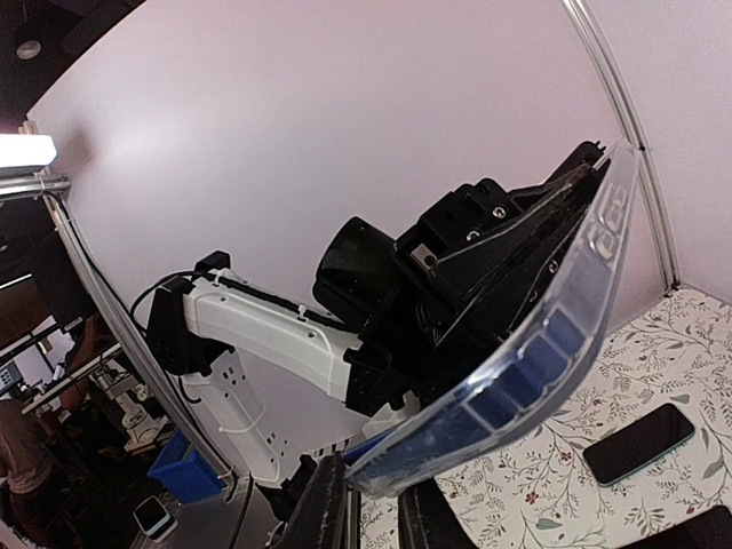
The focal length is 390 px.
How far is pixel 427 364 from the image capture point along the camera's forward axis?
280mm

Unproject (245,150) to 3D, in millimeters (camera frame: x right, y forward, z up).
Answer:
(-199, 587, 198)

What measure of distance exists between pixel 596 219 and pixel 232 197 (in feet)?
2.022

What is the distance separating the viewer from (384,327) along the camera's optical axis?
10.94 inches

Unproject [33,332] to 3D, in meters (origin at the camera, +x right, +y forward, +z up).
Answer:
(-3.773, 3.232, -0.665)

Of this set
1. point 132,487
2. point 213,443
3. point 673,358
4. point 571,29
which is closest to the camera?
point 673,358

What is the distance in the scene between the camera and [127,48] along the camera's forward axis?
0.528m

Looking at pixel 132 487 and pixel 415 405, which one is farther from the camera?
pixel 132 487

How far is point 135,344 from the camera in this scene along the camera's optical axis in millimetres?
659

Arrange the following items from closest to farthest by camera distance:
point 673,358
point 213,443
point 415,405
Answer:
1. point 415,405
2. point 673,358
3. point 213,443

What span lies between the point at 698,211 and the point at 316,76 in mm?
687

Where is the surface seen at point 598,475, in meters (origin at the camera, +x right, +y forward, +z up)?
(0.280, 0.373, -0.246)

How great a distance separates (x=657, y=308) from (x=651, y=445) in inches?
12.72

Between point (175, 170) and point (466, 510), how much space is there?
689 millimetres

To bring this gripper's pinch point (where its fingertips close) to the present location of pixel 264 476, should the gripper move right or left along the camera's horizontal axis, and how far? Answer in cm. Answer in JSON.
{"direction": "left", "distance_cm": 13.6}

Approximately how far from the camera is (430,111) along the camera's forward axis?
0.576 metres

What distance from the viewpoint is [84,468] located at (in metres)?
2.495

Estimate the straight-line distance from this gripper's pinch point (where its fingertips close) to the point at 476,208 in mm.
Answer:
147

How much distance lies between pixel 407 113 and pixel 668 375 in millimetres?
569

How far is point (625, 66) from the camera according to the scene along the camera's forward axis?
1.679 ft

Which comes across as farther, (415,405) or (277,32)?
(277,32)

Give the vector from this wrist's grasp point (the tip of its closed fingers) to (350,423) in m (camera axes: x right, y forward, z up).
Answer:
(-0.037, 0.637, -0.244)

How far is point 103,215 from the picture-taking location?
60.9cm

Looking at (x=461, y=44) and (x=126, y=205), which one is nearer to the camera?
(x=461, y=44)

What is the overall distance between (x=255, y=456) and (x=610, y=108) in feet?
2.613

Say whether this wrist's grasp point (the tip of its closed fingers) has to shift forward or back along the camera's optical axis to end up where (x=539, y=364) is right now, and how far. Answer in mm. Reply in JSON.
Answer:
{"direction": "back", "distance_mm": 51}

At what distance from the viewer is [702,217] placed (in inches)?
19.46
